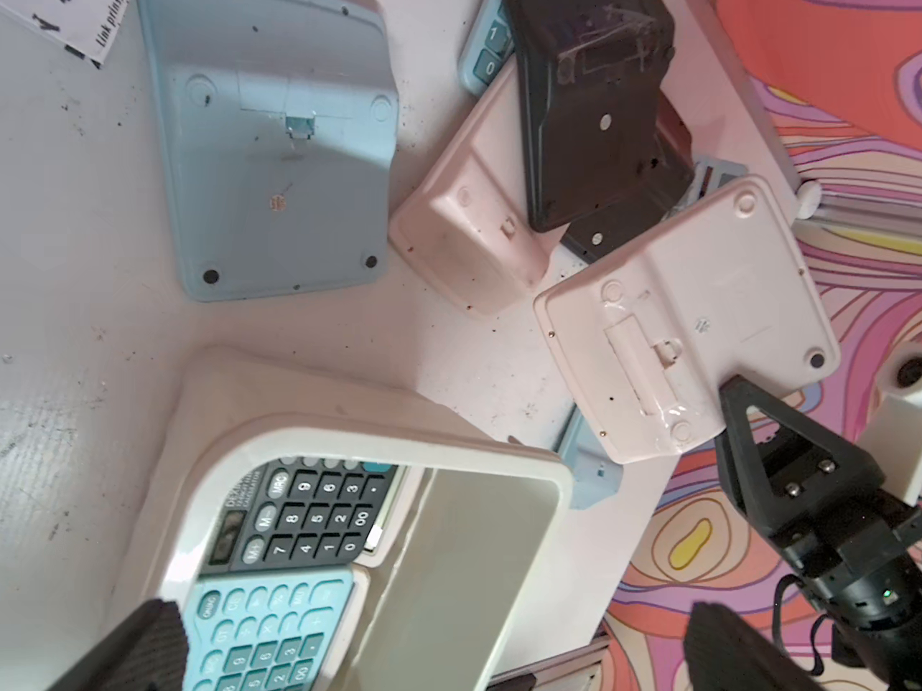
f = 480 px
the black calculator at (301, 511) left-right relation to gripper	left
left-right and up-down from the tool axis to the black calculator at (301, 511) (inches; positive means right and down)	[-3.8, 4.9]
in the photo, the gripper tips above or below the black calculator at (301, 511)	below
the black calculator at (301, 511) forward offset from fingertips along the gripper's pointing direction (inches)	6.4
